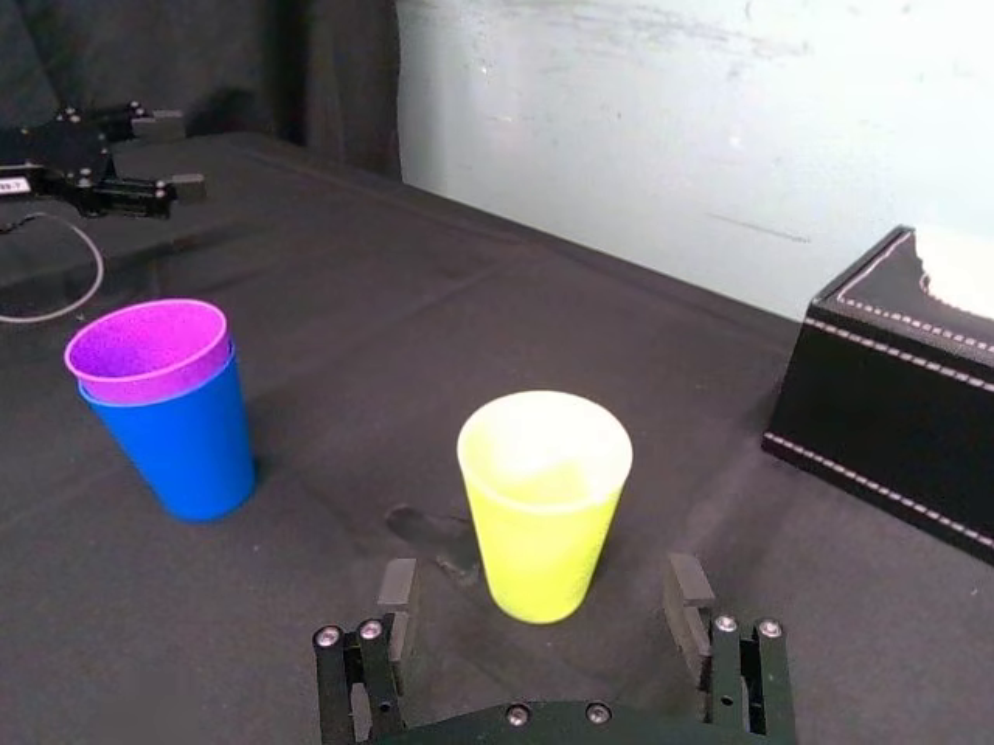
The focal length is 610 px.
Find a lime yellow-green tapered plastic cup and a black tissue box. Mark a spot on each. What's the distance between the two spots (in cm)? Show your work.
Lime yellow-green tapered plastic cup: pixel (544, 453), depth ≈ 25.3 cm
Black tissue box: pixel (886, 404), depth ≈ 28.0 cm
Offset in the image plane ≈ 16.1 cm
Depth offset = 28.0 - 25.3 = 2.7 cm
Straight-line distance = √(offset in the image plane² + depth offset²) = √(16.1² + 2.7²) = 16.3 cm
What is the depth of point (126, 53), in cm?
75.8
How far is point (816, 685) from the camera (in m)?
0.235
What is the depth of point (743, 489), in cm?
31.8
